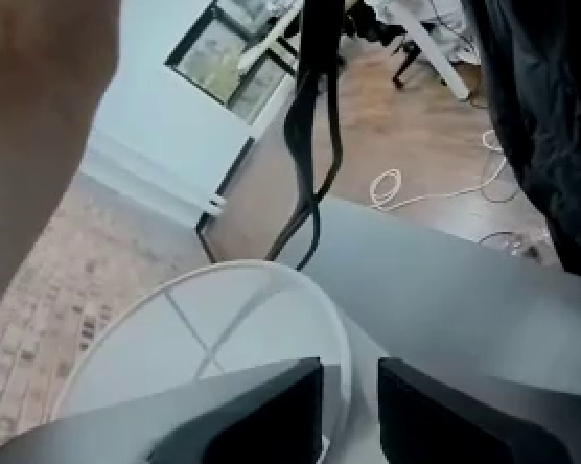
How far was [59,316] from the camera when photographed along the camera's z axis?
3.680 feet

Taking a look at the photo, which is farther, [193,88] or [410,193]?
[193,88]

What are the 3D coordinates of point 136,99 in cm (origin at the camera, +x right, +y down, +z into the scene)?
(-156.9, -128.4, 289.4)

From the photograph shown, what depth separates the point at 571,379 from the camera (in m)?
0.227

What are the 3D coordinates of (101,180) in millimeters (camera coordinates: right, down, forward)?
(-1909, -474, 2977)

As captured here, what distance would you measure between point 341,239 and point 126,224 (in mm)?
2370

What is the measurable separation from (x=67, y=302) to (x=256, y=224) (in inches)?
63.91

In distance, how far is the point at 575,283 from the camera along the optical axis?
25.9 centimetres

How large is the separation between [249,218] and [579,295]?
8.731 ft

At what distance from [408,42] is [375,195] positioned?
46.86 inches

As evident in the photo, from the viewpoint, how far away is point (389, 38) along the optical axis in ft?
5.003

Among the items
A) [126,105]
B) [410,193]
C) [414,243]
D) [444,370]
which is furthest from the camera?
[126,105]

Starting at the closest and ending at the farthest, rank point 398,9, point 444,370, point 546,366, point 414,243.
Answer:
point 546,366, point 444,370, point 414,243, point 398,9

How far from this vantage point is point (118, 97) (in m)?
2.801

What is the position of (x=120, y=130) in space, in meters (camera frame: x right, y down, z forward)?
(-1.713, -0.963, 2.907)

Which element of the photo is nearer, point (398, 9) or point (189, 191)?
point (398, 9)

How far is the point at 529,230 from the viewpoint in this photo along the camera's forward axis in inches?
38.16

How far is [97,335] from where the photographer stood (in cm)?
117.3

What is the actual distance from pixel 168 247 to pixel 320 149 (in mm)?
1489

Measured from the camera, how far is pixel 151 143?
3.095 metres

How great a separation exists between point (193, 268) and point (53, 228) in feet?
3.568

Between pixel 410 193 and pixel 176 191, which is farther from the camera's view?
pixel 176 191

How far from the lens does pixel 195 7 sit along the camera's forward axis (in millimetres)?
2821
